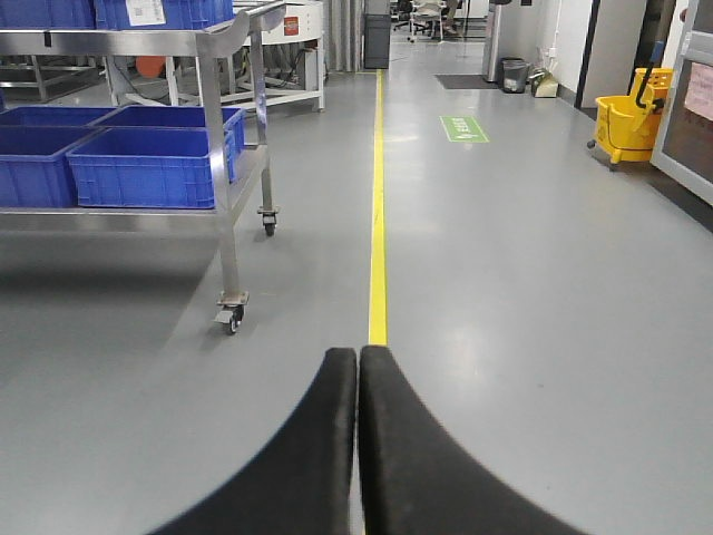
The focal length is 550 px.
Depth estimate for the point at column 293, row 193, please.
The point at column 293, row 193 appears at a camera distance of 285 cm.
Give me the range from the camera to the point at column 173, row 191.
Looking through the camera, the point at column 173, row 191 is about 165 cm away.
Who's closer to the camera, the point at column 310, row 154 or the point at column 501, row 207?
Between the point at column 310, row 154 and the point at column 501, row 207, the lens is nearest to the point at column 501, row 207.
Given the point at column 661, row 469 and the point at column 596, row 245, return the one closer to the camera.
From the camera's viewpoint, the closer of the point at column 661, row 469 and the point at column 596, row 245 is the point at column 661, row 469.
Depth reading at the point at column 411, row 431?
The point at column 411, row 431 has a depth from the camera of 8 cm.
